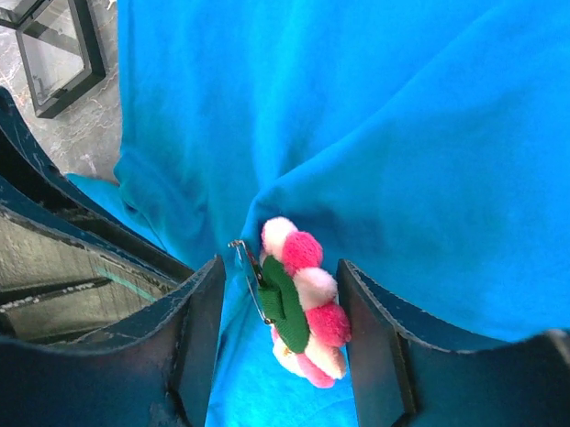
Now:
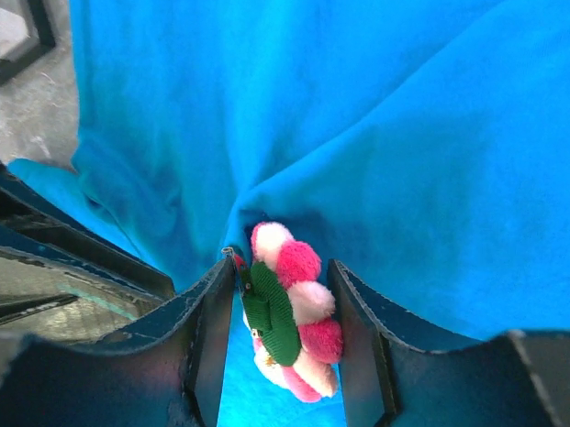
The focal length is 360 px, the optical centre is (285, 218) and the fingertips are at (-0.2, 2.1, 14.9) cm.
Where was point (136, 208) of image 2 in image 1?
[167, 211]
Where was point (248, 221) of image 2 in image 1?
[265, 217]
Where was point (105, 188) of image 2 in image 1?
[141, 194]
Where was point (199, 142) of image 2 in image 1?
[224, 151]
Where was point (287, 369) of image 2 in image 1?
[301, 356]
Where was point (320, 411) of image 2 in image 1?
[336, 407]
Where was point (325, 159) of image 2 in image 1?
[335, 158]
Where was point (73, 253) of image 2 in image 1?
[109, 241]
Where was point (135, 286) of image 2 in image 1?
[161, 273]
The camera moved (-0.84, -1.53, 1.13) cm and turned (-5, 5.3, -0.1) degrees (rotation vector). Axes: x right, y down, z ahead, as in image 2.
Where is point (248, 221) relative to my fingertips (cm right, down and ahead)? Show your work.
In image 1: (265, 217)
Lens distortion: small
Without the rotation = (265, 217) rotated by (5, -5.3, 0.1) degrees = (231, 185)
Shift in y = 185 - 221 = -36 px
Pixels from centre = 185 - 218 = -33 px
Depth = (focal length * move down - pixels from centre * move ahead) / shift = (360 * (-1.53) - (-33) * 1.13) / (-36) = (-550.8 - (-37.29)) / (-36) = -513.51 / (-36) = 14.3 cm
Right of the camera = (x - centre x) * depth / focal length = (248 - 285) * 14.3 / 360 = -1.5 cm
Down from the camera = (y - centre y) * depth / focal length = (221 - 218) * 14.3 / 360 = 0.1 cm
From the fingertips = (right, down, depth) - fingertips = (-1.5, 0.1, 14.3) - (-0.2, 2.1, 14.9) = (-1.3, -2.0, -0.6) cm
If I closed now, would that point be between the fingertips? maybe
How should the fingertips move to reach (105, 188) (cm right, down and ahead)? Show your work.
In image 1: (141, 194)
Lens distortion: small
Without the rotation = (141, 194) rotated by (5, -5.3, 0.1) degrees = (99, 160)
Shift in y = 160 - 188 = -28 px
Pixels from centre = 160 - 218 = -58 px
Depth = (focal length * move down - pixels from centre * move ahead) / shift = (360 * (-1.53) - (-58) * 1.13) / (-28) = (-550.8 - (-65.54)) / (-28) = -485.26 / (-28) = 17.3 cm
Right of the camera = (x - centre x) * depth / focal length = (105 - 285) * 17.3 / 360 = -8.7 cm
Down from the camera = (y - centre y) * depth / focal length = (188 - 218) * 17.3 / 360 = -1.4 cm
From the fingertips = (right, down, depth) - fingertips = (-8.7, -1.4, 17.3) - (-0.2, 2.1, 14.9) = (-8.5, -3.5, 2.4) cm
If I closed now, would that point be between the fingertips? no
